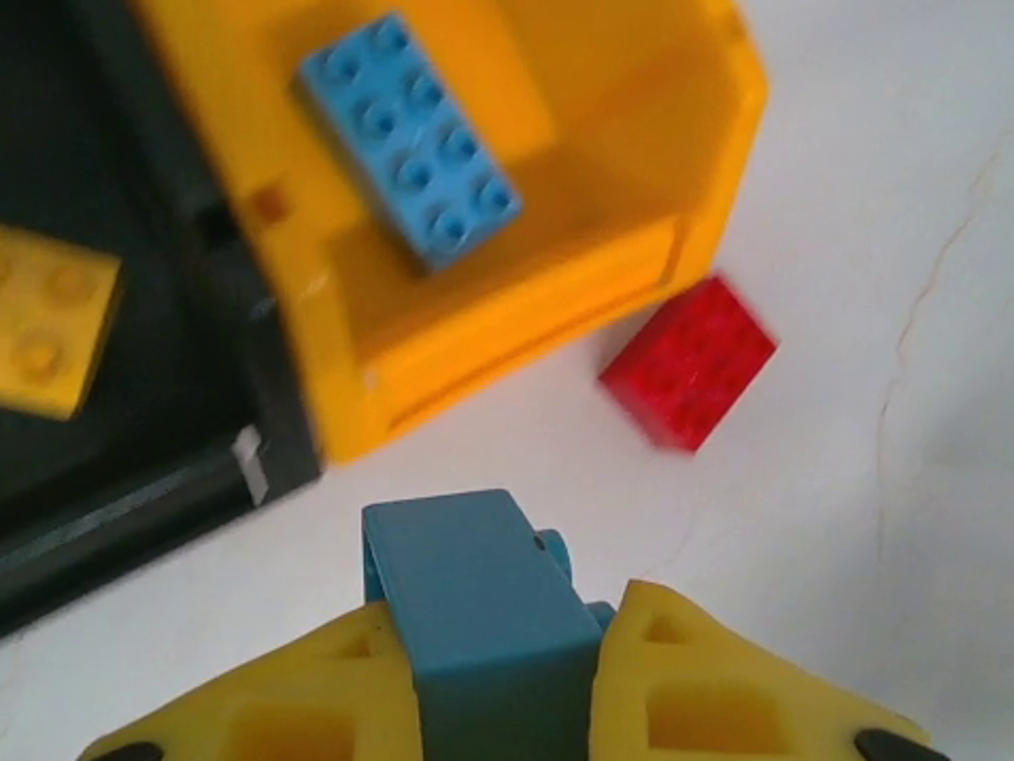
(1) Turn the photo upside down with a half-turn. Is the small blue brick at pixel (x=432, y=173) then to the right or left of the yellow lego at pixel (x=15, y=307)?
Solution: Left
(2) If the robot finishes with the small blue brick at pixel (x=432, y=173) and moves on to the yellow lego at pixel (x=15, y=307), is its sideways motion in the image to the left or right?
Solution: Left
